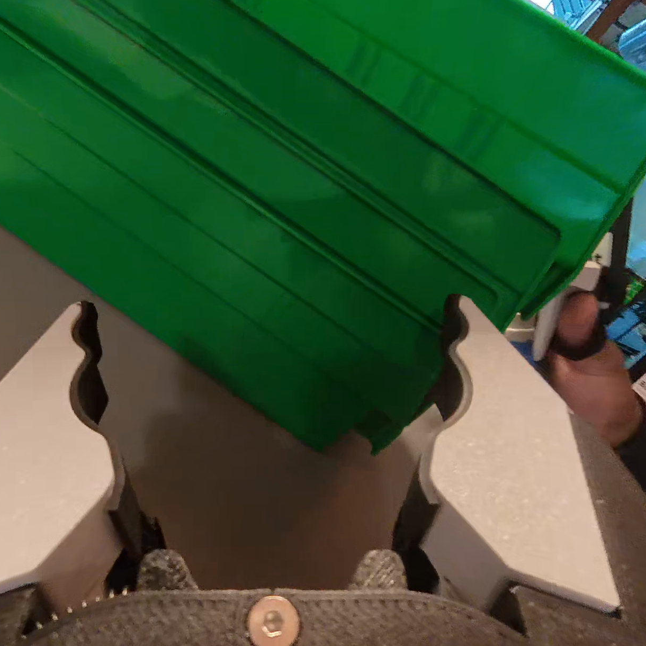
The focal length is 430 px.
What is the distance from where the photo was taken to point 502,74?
0.140m

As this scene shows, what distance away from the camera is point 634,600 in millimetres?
60

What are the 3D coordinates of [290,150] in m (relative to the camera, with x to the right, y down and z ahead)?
(-0.014, -0.065, 0.162)

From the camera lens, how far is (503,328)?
0.174 meters

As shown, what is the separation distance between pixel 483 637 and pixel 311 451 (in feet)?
0.618

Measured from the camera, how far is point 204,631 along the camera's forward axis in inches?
1.85

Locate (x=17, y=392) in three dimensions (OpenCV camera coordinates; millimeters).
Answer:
(-65, 15, 82)

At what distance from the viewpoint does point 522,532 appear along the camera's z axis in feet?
0.221

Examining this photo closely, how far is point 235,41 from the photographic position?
153mm

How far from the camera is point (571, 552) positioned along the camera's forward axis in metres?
0.065

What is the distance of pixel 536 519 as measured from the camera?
0.228ft

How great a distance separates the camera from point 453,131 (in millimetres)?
150

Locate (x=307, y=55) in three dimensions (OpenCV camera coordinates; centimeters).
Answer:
(-0.7, -9.1, 15.0)
